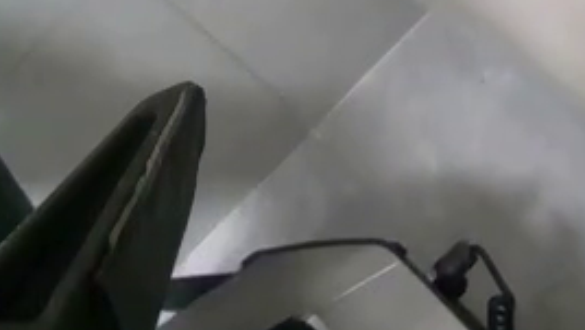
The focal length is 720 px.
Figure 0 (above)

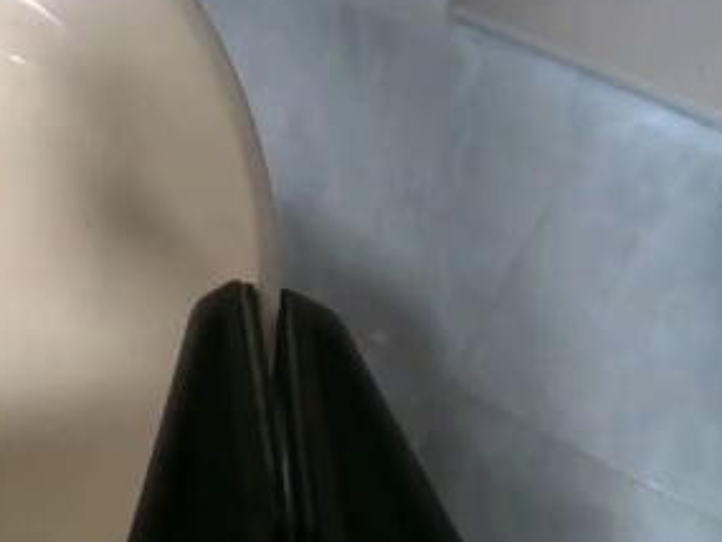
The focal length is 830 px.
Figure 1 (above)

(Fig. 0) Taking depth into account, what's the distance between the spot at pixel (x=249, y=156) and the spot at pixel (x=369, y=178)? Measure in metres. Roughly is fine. 0.17 m
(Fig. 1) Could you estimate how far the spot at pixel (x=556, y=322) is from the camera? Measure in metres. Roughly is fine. 0.69 m
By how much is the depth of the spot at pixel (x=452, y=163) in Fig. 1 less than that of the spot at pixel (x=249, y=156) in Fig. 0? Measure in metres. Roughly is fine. 0.30 m
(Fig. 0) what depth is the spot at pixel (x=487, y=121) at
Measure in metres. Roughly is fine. 0.86 m
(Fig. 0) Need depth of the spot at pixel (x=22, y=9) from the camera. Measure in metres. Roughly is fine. 0.72 m
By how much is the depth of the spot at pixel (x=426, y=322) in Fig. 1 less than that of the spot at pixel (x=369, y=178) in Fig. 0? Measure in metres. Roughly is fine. 0.23 m
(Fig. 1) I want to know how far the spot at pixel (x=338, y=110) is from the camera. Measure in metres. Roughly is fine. 0.71 m
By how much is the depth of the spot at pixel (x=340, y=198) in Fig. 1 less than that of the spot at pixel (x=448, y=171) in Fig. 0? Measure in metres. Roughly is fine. 0.16 m
